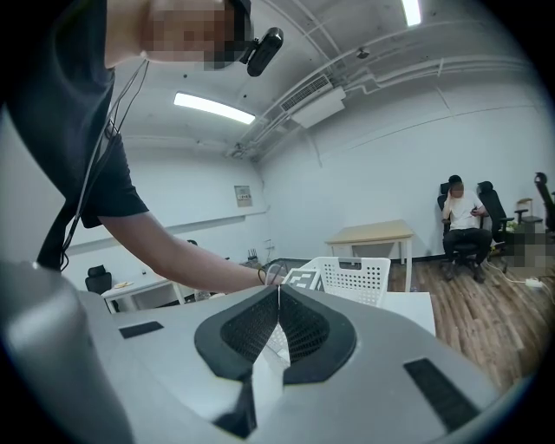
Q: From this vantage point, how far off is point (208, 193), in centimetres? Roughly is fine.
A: 265
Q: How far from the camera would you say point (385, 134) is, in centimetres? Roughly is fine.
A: 158
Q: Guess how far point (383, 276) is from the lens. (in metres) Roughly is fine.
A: 0.30
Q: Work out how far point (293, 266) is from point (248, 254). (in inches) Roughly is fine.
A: 45
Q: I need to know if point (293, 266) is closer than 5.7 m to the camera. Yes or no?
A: yes
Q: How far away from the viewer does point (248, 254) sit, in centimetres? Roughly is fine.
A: 314
